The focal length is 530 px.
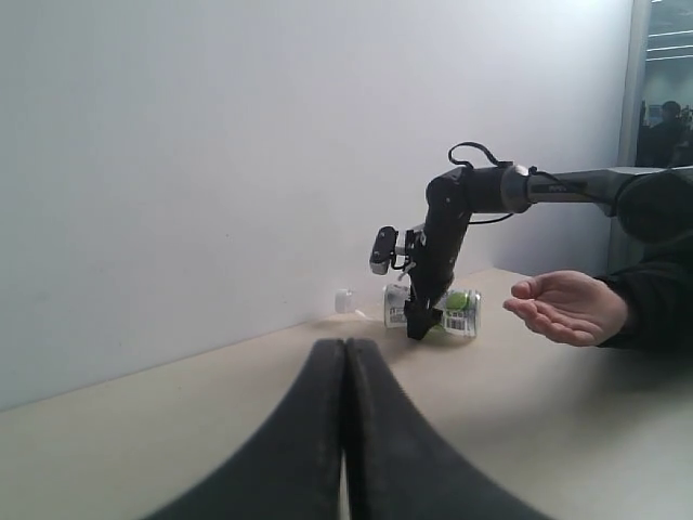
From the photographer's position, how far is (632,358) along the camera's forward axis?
2.355ft

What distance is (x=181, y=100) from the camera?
0.666m

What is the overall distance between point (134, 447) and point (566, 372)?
20.36 inches

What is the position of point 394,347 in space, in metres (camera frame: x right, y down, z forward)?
(0.072, 0.160, 0.768)

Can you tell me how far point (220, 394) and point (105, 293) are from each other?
0.189 meters

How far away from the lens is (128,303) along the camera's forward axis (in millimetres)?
682

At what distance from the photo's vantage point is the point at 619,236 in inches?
55.80

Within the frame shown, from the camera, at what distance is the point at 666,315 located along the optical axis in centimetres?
60.2

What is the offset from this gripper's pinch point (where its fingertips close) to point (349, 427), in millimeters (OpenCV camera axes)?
(-1, 4, -19)

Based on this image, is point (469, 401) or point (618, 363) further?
point (618, 363)

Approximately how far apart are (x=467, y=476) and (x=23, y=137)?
63.7cm

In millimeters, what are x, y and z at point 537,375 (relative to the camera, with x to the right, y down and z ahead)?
(243, 176, 677)

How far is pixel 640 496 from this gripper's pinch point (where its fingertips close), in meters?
0.462

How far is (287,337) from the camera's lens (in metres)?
0.813

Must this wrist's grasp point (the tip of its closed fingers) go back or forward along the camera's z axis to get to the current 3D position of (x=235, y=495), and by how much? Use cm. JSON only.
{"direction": "back", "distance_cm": 5.8}

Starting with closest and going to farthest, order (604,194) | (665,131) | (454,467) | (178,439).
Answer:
(454,467) → (604,194) → (178,439) → (665,131)

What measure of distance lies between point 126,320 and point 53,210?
164mm

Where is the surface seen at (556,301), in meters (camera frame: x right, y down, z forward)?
(0.226, 0.070, 0.574)

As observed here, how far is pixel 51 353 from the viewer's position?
63.9 centimetres

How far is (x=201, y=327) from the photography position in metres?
0.753

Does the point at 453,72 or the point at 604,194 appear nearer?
the point at 604,194

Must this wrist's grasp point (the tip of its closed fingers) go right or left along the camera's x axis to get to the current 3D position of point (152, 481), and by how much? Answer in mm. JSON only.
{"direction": "left", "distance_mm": 179}

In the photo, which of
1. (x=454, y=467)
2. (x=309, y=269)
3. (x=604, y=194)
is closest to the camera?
(x=454, y=467)

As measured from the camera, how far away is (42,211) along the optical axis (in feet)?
1.973

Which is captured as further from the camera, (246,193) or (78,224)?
(246,193)

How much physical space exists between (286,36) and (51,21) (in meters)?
0.286

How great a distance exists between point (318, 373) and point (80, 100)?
60.8cm
